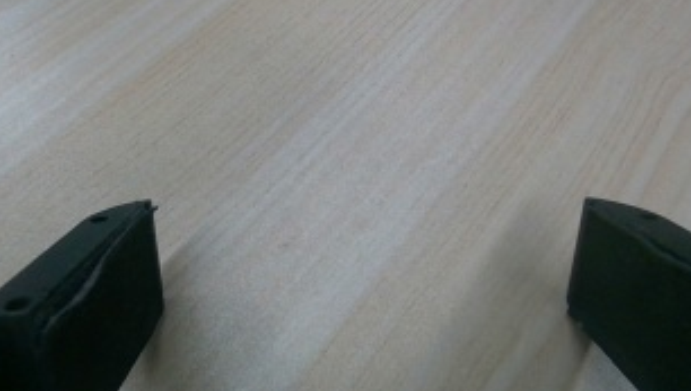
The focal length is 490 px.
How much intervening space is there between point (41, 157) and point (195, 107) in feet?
0.14

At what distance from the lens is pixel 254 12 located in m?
0.16

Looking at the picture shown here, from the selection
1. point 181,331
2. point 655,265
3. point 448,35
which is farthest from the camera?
point 448,35

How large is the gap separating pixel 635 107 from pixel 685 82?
2.0 cm

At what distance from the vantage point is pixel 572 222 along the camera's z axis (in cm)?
12.7

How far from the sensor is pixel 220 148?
0.13 meters

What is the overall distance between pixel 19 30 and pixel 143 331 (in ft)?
0.39

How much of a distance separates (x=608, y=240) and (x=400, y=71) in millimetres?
81

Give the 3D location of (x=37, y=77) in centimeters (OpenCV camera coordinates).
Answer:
(-9.1, -3.5, 14.1)

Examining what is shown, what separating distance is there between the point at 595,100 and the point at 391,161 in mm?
64

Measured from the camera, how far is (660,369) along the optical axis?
0.08 metres

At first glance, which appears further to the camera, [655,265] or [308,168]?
[308,168]

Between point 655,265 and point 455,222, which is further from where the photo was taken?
point 455,222

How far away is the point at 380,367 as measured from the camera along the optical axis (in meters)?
0.11

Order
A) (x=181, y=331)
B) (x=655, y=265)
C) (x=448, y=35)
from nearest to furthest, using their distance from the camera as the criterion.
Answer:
(x=655, y=265)
(x=181, y=331)
(x=448, y=35)

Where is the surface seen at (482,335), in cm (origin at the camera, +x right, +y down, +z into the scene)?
(3.1, 3.2, 11.3)

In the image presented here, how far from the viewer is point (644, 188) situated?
13.2cm

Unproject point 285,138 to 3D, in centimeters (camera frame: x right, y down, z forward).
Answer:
(-1.7, -1.6, 13.5)

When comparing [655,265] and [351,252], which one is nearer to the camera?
[655,265]

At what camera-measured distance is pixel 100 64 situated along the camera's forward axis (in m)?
0.14

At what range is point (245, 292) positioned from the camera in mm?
115

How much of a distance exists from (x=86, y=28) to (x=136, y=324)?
0.11 m

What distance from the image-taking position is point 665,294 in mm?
75
